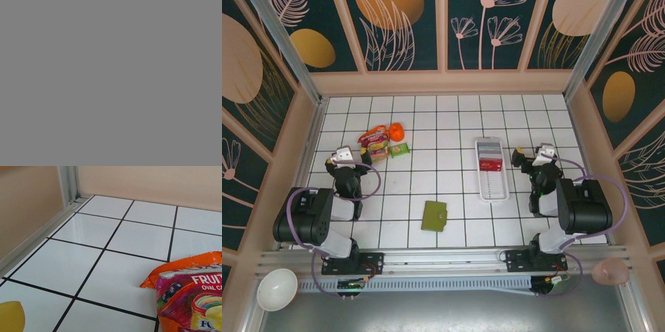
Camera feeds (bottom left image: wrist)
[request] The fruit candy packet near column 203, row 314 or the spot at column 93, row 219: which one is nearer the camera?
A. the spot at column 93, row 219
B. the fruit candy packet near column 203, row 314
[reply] B
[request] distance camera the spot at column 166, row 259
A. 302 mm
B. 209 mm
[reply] A
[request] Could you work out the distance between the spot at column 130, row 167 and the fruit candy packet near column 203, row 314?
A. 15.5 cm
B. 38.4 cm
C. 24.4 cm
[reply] B
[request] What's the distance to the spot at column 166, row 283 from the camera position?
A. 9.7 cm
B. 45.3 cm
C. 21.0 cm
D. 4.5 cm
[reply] C
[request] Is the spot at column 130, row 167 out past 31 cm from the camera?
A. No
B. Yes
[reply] B
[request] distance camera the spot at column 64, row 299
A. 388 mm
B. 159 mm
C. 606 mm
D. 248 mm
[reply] D
